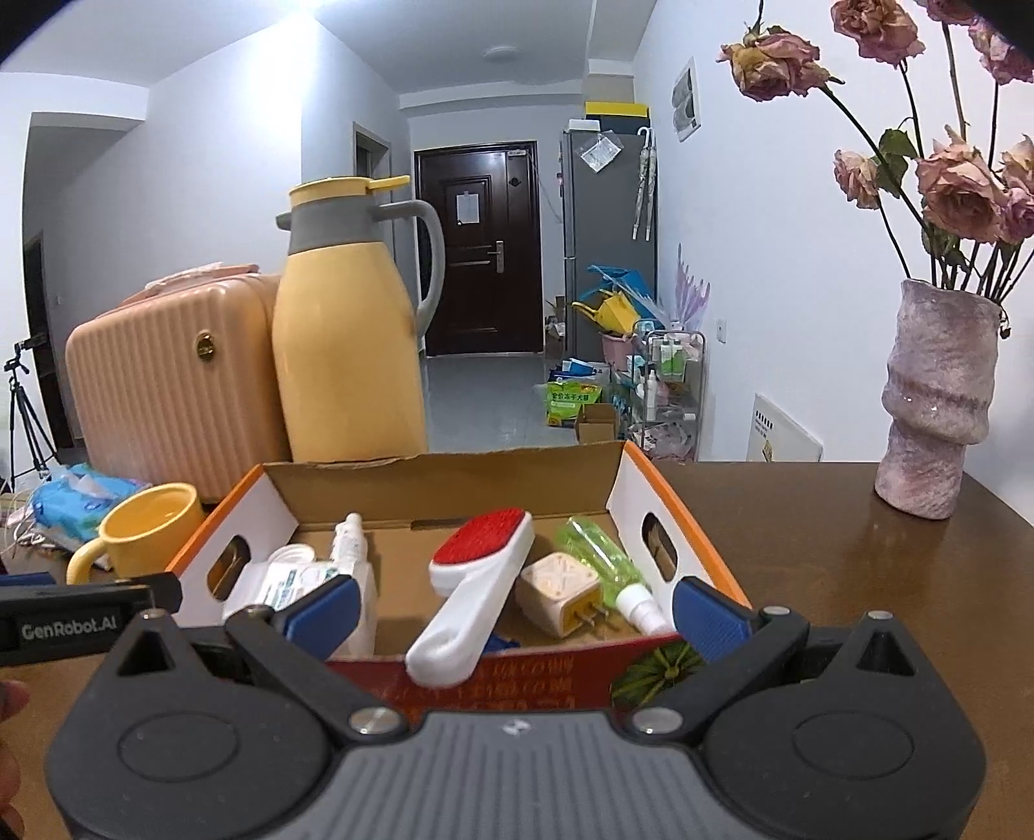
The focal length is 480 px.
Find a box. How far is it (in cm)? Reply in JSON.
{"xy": [598, 421], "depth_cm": 217.5}
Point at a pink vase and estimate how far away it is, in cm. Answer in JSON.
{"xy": [928, 459], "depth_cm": 36.2}
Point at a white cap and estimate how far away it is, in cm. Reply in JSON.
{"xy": [637, 605], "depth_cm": 28.4}
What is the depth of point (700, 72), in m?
1.356
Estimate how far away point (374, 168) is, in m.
3.405
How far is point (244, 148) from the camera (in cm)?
202.8
